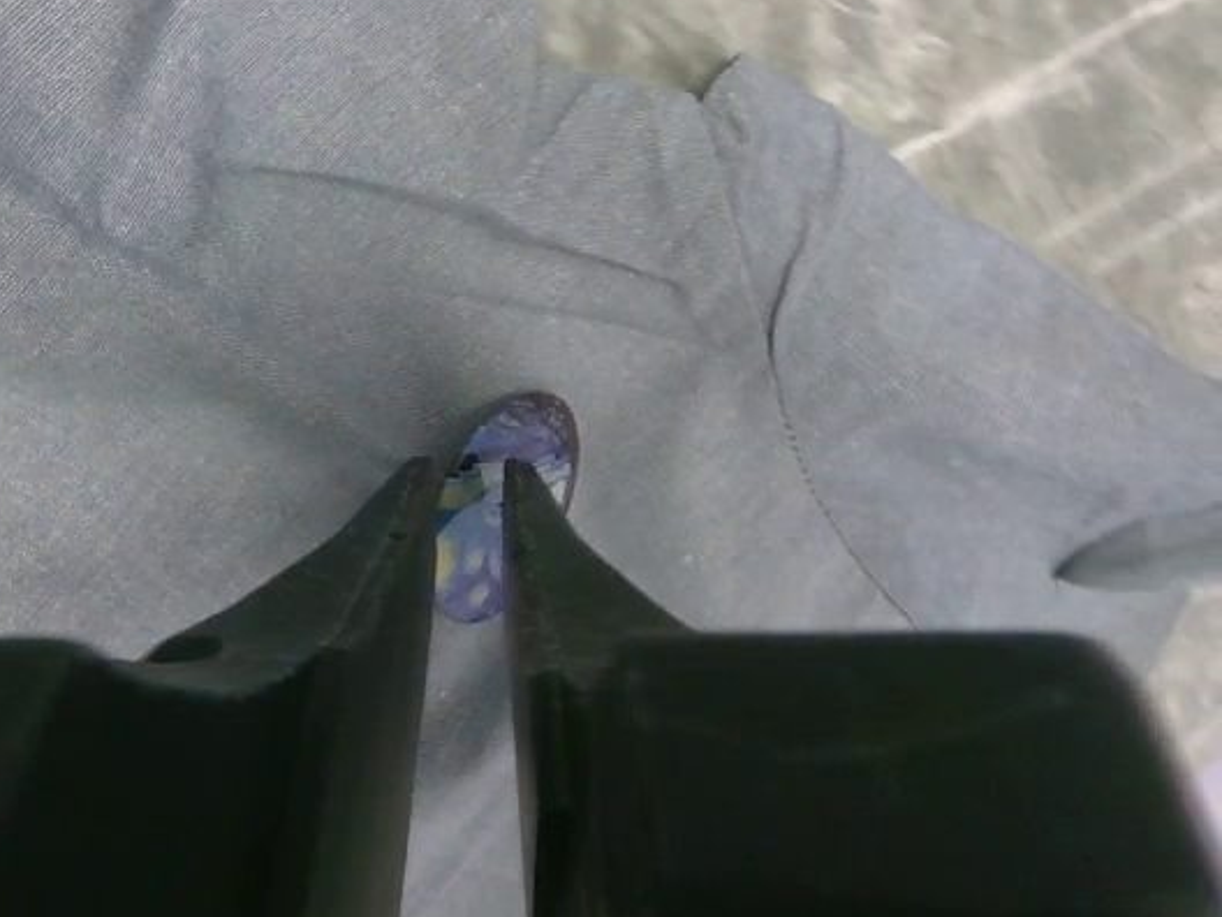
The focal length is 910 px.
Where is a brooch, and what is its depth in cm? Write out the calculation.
Location: (528, 434)
Edge pixels: (441, 610), (557, 400)
Apparent span = √((557 − 441)² + (610 − 400)²) = 240 px
Actual span ≈ 4.4 cm
Depth = focal length × actual span / apparent span = 910 × 4.4 / 240 = 16.7 cm
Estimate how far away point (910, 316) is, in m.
0.20
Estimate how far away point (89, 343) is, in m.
0.14
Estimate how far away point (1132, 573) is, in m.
0.27
